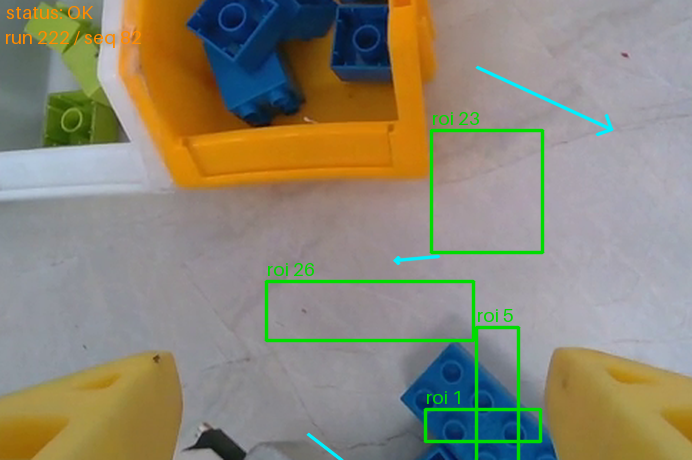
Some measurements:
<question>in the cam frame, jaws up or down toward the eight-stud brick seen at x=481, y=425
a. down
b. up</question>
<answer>a.</answer>
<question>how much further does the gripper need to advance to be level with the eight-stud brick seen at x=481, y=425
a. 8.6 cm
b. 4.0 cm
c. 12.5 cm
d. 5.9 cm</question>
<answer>a.</answer>
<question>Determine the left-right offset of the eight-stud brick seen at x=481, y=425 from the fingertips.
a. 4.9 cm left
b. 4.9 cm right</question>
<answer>b.</answer>
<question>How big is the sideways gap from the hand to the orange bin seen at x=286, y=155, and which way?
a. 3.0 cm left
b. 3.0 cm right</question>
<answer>a.</answer>
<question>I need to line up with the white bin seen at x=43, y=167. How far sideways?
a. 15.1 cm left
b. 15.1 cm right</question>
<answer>a.</answer>
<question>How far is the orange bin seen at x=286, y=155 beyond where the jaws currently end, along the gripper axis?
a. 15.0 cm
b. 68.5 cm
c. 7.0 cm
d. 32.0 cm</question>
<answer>a.</answer>
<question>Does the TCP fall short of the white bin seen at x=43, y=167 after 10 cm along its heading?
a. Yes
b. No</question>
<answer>a.</answer>
